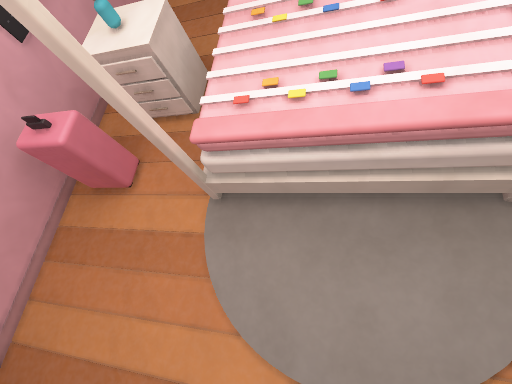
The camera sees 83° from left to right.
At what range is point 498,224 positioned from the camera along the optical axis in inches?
58.73

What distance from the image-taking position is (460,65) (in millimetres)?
1287

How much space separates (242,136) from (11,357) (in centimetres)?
227.6

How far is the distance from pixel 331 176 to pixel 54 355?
2161 mm

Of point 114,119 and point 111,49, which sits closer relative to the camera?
point 111,49

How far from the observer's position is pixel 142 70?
2.086 m

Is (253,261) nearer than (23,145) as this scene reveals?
Yes

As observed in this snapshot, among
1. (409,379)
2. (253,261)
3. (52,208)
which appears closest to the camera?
(409,379)

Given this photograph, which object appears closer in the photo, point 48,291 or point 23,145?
point 23,145

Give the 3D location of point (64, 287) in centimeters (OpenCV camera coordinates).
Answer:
(-142.4, 71.0, 217.0)

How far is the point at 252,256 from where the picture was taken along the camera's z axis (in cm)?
181.1

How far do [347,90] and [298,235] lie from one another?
86.1cm

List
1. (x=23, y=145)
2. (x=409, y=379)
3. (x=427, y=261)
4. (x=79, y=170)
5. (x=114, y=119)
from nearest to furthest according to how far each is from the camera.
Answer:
(x=409, y=379) < (x=427, y=261) < (x=23, y=145) < (x=79, y=170) < (x=114, y=119)

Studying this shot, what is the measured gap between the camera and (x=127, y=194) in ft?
7.780

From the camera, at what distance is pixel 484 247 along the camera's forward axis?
4.819 ft

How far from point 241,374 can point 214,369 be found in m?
0.162

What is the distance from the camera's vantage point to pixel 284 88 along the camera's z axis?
1515mm

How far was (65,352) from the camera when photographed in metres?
1.948

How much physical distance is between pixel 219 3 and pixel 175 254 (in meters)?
2.658

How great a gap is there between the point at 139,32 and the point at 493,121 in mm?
2057

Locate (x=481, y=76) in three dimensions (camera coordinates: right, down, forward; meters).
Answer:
(0.955, -0.489, 1.236)

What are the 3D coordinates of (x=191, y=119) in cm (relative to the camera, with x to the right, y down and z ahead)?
(-55.2, -62.1, 249.8)

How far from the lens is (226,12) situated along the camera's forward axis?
194.3cm
